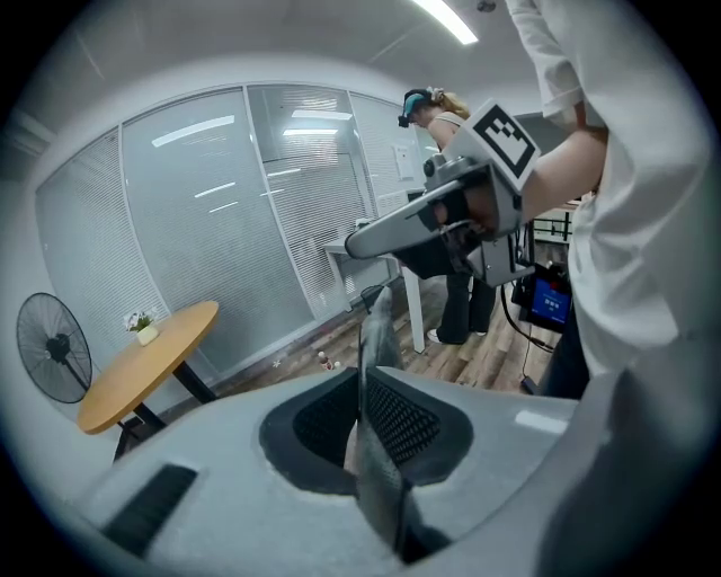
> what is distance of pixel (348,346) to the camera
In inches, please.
about 53.7 inches
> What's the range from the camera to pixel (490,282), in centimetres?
about 14.1 centimetres
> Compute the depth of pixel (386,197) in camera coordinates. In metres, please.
about 1.081 metres
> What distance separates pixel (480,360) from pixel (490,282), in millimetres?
about 1117 millimetres
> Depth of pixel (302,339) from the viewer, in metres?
about 1.571 metres
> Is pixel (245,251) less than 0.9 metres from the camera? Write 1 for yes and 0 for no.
0
